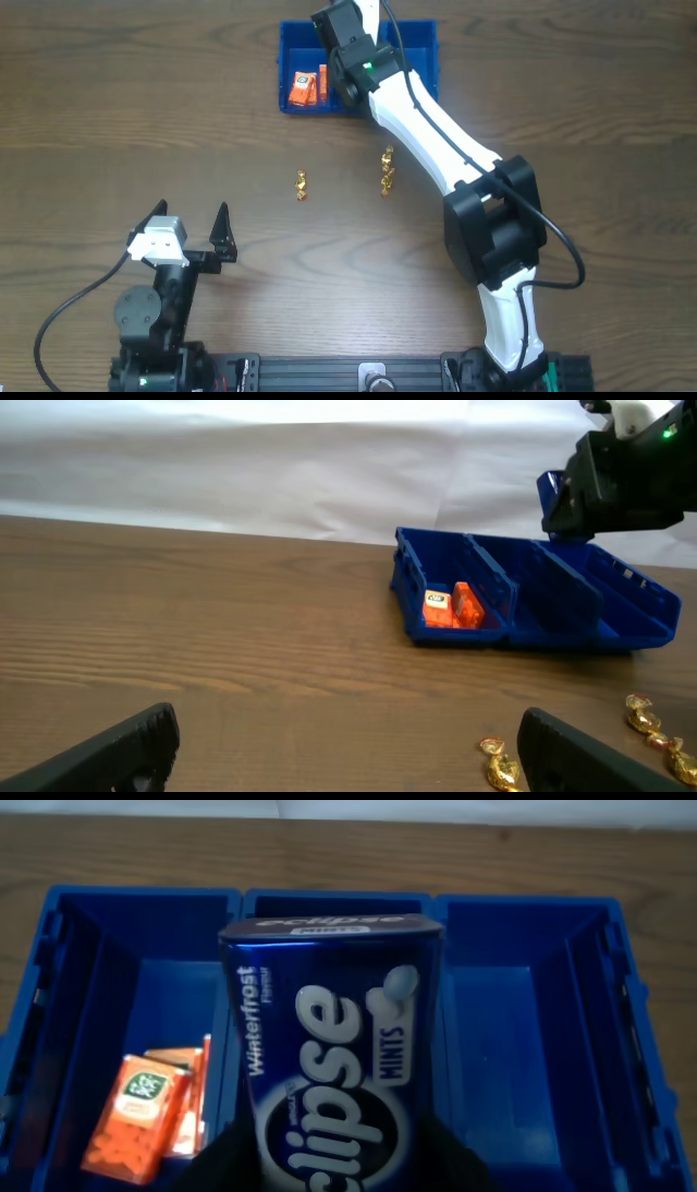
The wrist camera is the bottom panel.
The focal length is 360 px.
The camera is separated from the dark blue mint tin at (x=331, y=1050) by 61 mm.
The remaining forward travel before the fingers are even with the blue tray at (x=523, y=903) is 120 mm.
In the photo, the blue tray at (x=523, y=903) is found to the right of the gripper.
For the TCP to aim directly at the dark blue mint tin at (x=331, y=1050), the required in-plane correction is 2 mm left and 37 mm up.
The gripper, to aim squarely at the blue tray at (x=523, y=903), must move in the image up.
